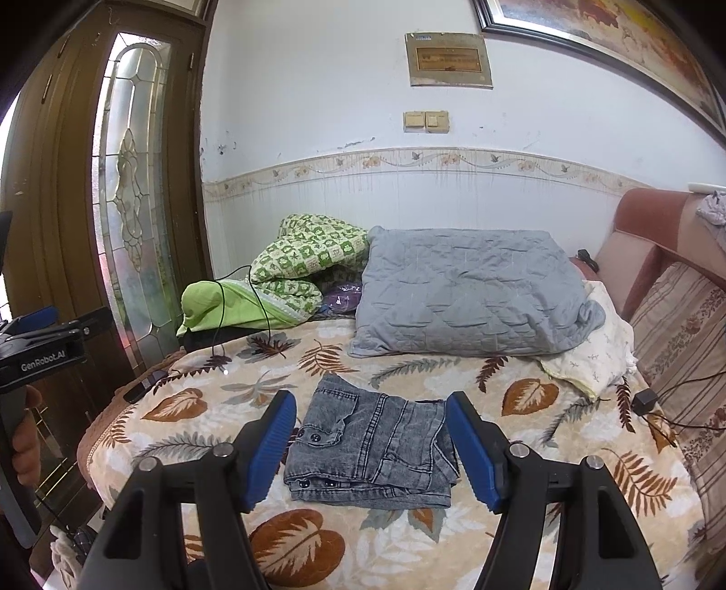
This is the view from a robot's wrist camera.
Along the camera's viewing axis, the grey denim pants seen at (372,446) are 35.3 cm out.
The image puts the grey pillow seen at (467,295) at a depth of 63.7 cm.
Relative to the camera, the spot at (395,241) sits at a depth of 77.7 cm.
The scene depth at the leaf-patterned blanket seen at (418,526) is 27.6 cm.
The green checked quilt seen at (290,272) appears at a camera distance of 78.5 cm.
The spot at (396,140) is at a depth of 89.9 cm.
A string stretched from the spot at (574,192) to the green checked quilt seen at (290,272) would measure 110.1 cm.
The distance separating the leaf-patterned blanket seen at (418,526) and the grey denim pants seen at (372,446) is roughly 12.9 cm.
